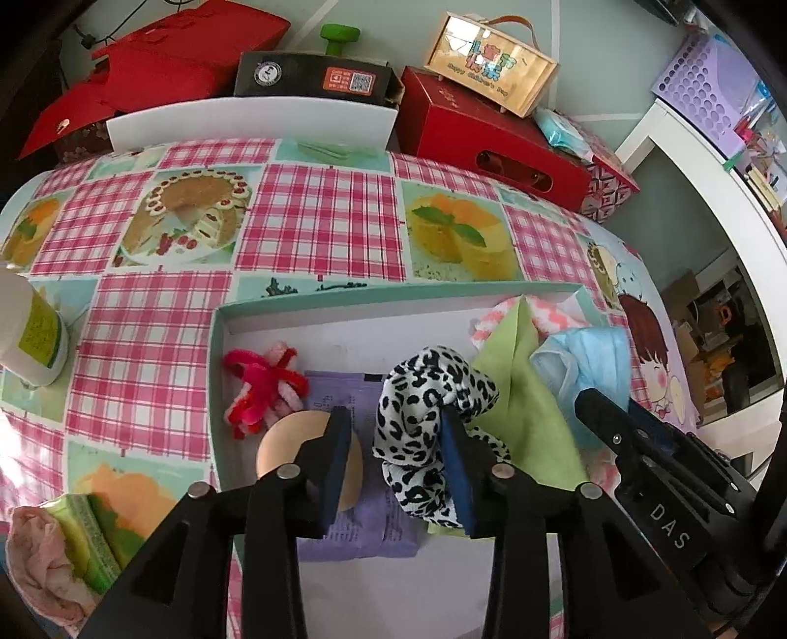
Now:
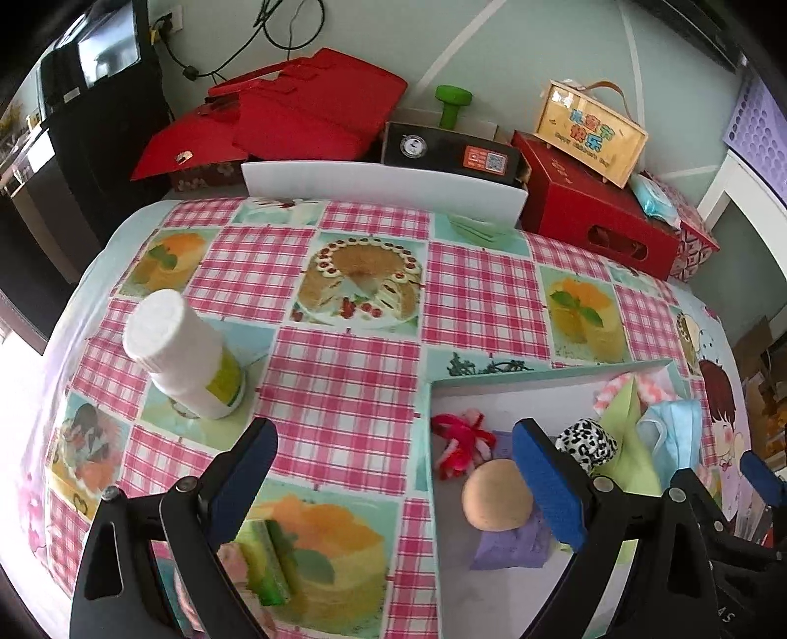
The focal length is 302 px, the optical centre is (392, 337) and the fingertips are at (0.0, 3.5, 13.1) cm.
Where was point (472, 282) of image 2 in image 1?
[310, 201]
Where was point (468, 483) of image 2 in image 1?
[262, 443]
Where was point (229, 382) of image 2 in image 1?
[45, 340]
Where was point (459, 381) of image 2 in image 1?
[255, 305]
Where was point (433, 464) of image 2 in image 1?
[218, 416]
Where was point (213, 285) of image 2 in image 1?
[58, 246]
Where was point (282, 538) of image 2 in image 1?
[105, 516]
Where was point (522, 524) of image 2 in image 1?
[354, 503]
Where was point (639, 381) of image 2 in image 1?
[534, 305]
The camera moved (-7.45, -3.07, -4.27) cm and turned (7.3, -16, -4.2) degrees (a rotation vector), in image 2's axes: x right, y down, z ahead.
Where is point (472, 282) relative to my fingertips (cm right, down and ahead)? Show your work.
In image 1: (310, 201)
Lens distortion: too large to triangulate
Depth: about 29.1 cm
Right of the camera: about 8.1 cm
Down from the camera: about -5.5 cm
Offset = (right, down, depth) - fingertips = (8.1, -5.5, 29.1) - (0.0, 3.5, 13.1) = (8.1, -9.0, 16.0) cm
Between the fingers? no
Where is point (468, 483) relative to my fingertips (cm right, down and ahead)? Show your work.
In image 1: (262, 443)
Lens distortion: too large to triangulate
Depth: about 17.0 cm
Right of the camera: about 4.8 cm
Down from the camera: about 9.2 cm
Offset = (right, down, depth) - fingertips = (4.8, 9.2, 17.0) - (0.0, 3.5, 13.1) = (4.8, 5.7, 3.9) cm
Between the fingers? no
